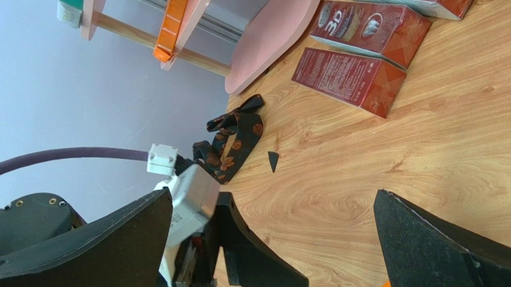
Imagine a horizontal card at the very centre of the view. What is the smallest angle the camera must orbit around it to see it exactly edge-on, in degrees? 23 deg.
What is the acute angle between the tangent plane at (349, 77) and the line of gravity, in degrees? 89 deg.
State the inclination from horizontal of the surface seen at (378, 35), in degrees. 6 deg.
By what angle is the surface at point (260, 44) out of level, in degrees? 0 deg.
